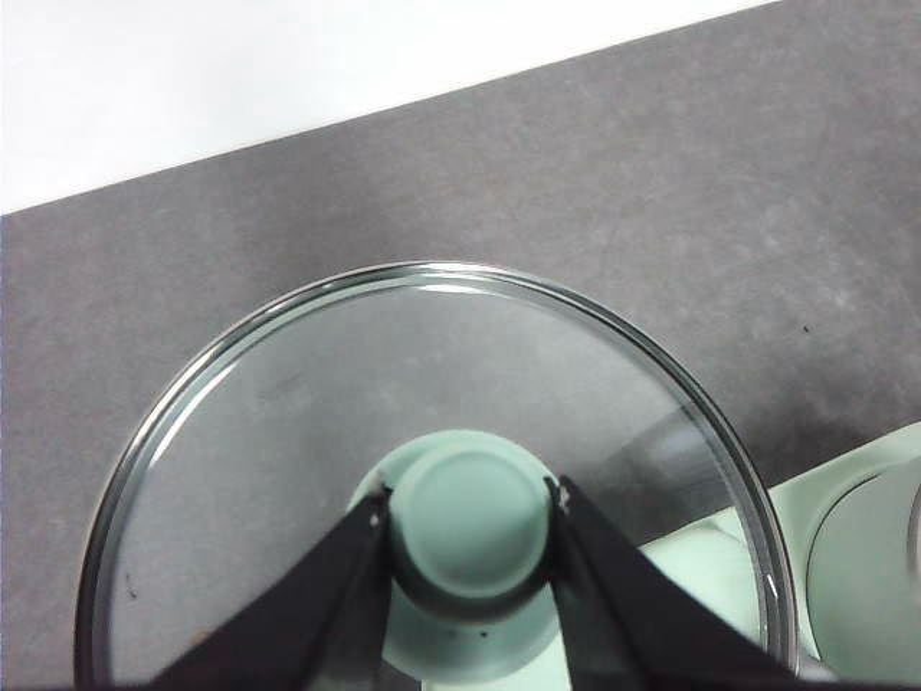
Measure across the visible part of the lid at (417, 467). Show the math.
Real span ≈ 15.1 cm
Edge pixels: (112, 477), (745, 458)
Span in pixels = √((745 - 112)² + (477 - 458)²) = 633 px
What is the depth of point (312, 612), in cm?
8.0
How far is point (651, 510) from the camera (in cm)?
35.6
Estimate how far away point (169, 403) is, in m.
0.156
